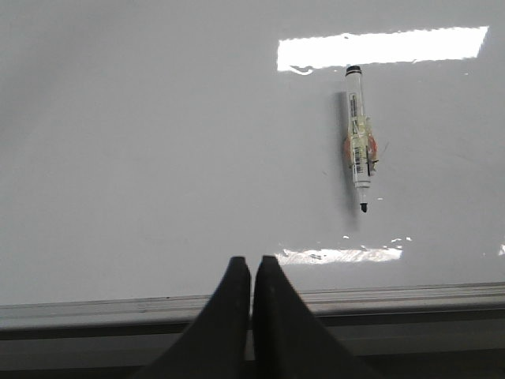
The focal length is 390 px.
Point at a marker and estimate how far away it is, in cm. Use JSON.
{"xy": [361, 146], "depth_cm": 34.3}
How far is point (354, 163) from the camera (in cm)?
34.2
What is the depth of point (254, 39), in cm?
40.2
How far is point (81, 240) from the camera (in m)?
0.342
